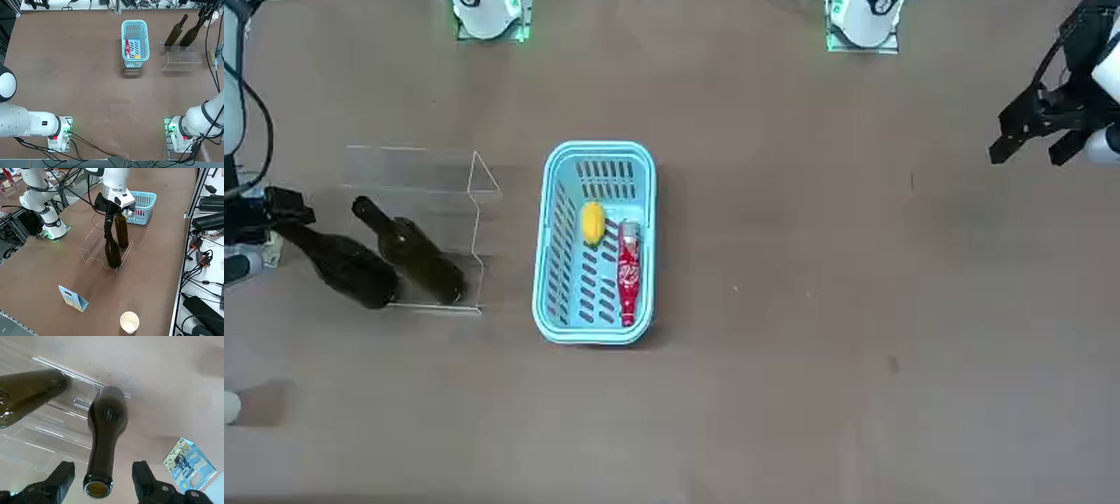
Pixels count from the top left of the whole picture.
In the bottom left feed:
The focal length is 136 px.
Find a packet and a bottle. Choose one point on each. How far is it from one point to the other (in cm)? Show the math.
Packet: at (189, 466), depth ≈ 40.2 cm
Bottle: at (29, 393), depth ≈ 22.3 cm
Offset across the image ≈ 40.9 cm
Depth offset = 40.2 - 22.3 = 17.9 cm
Distance = sqrt(offset across the image^2 + depth offset^2) = sqrt(40.9^2 + 17.9^2) = 44.6 cm
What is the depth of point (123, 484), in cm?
56.4
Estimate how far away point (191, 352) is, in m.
0.37
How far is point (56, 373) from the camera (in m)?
0.34
